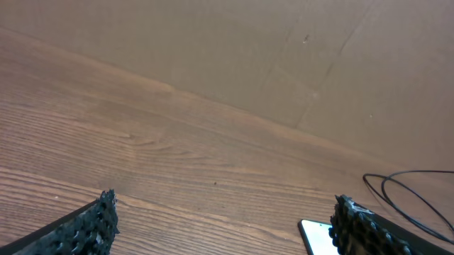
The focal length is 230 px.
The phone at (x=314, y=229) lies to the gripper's right.
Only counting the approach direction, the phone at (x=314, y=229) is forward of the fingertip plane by 16.9 centimetres.
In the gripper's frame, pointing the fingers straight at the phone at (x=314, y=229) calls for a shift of 13.0 centimetres to the right and 21.5 centimetres down.
